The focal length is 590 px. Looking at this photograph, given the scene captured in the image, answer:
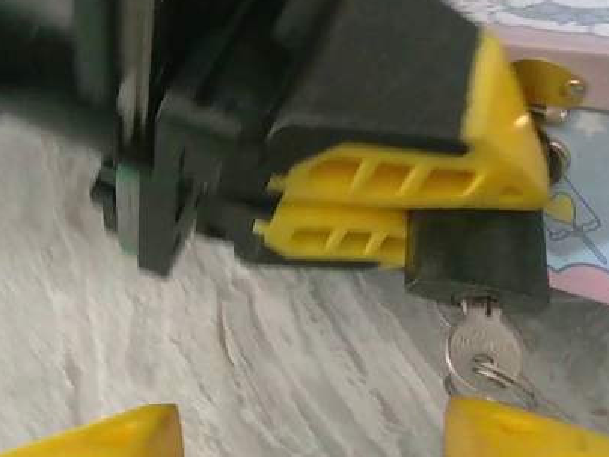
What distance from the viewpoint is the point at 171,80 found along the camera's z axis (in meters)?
0.12

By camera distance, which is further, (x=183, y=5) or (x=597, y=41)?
(x=597, y=41)

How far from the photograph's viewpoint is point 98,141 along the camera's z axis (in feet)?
0.41

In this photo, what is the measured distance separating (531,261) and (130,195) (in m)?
0.09

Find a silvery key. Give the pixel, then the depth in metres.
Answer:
(475,343), 0.125 metres

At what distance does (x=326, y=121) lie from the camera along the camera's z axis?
105 mm

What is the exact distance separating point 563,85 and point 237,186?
3.17 inches

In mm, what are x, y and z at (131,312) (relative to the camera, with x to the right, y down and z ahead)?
(-67, 33, 232)

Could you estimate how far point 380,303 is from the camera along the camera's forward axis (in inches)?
8.79

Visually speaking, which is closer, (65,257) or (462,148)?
(462,148)

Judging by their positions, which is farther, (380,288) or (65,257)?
(65,257)

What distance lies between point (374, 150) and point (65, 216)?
195 millimetres

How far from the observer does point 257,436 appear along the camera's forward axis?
199mm

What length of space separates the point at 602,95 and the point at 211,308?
0.15m

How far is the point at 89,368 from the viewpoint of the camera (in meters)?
0.22

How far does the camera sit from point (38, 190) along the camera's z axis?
27.6 cm

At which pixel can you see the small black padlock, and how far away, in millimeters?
(475, 255), 128 millimeters

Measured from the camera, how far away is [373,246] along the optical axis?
0.14 m

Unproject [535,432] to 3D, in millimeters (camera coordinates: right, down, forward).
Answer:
(31, 27, 79)
